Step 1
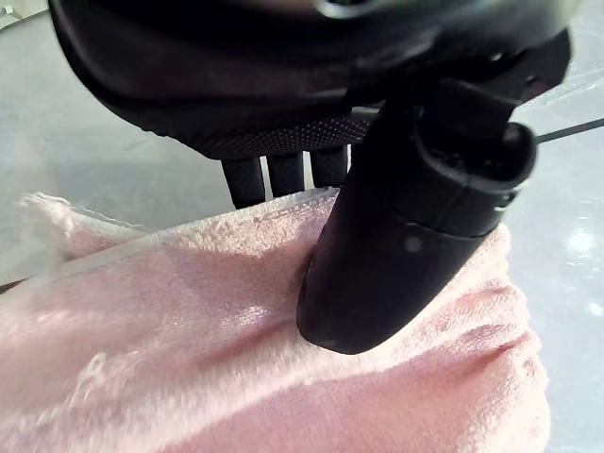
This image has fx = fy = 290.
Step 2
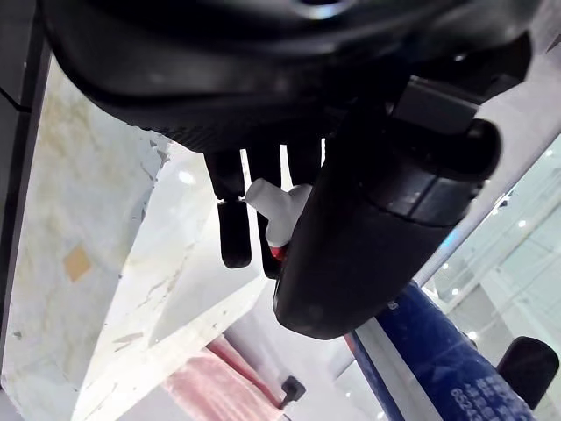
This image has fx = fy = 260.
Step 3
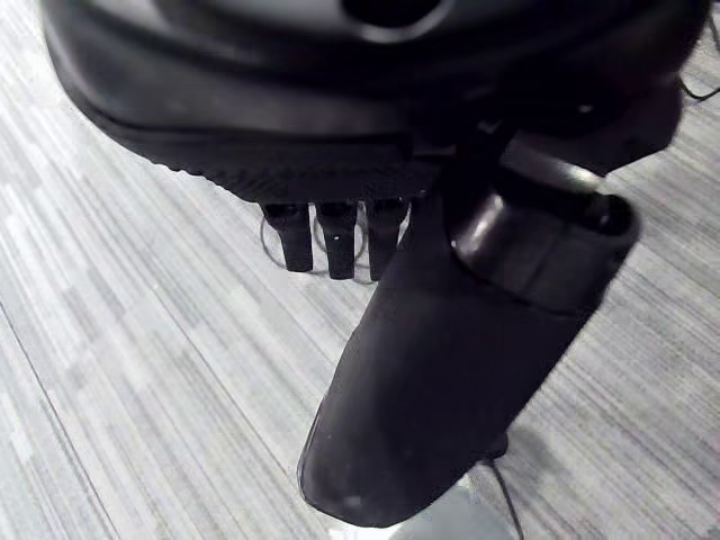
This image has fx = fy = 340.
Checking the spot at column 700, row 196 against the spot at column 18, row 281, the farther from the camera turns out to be the spot at column 18, row 281.
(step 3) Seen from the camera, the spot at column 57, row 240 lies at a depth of 84 centimeters.
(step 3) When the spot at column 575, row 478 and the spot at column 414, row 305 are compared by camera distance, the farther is the spot at column 575, row 478.
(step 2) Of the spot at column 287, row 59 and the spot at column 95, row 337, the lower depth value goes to the spot at column 287, row 59.
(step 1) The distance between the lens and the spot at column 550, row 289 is 21 centimeters.
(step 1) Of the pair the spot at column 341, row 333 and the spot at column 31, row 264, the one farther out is the spot at column 31, row 264.
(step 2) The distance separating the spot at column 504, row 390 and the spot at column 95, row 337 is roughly 32 centimeters.
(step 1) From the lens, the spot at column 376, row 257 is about 6 centimeters away.
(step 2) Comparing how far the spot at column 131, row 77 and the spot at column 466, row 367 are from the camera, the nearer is the spot at column 131, row 77.
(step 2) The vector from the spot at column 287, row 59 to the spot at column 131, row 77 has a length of 3 centimeters.
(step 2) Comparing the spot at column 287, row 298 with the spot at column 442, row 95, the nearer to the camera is the spot at column 442, row 95.
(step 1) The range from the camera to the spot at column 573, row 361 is 19 centimeters.
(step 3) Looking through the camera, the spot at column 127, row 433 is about 69 centimeters away.
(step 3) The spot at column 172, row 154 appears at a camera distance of 6 centimeters.
